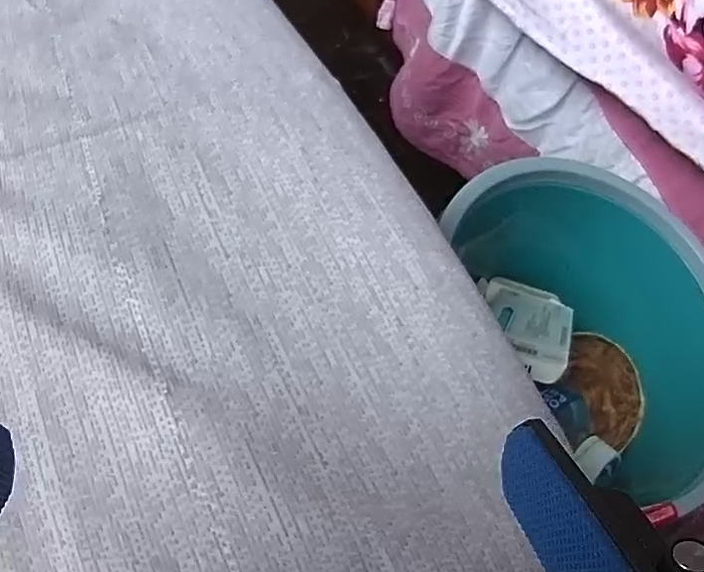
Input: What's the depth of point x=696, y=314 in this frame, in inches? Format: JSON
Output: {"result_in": 15.0}
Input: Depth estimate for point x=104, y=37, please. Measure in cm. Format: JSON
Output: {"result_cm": 28.6}
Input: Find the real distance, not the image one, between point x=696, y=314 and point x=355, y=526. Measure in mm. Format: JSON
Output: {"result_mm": 313}
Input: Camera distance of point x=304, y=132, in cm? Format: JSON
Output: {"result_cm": 27.1}
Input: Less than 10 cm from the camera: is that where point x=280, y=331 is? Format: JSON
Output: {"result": false}
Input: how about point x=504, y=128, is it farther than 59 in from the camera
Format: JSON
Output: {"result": false}
